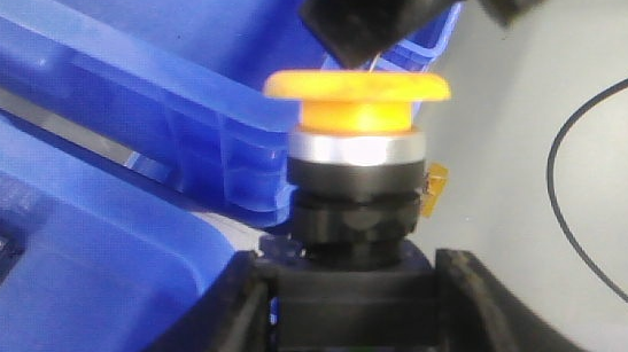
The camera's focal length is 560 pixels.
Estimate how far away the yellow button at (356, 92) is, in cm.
11.0
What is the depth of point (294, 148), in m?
0.113
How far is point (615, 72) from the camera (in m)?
1.417
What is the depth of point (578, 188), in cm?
129.4
